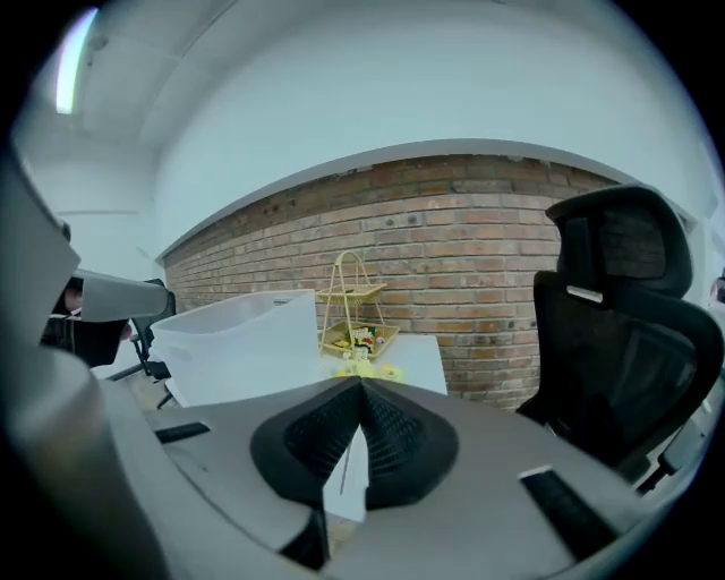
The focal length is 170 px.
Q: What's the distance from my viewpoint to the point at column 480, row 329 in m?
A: 0.570
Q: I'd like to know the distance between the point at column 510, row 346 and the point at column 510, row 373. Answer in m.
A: 0.138
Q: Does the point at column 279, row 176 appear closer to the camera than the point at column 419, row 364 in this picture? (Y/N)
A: N.
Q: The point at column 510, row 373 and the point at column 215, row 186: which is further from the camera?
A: point at column 215, row 186
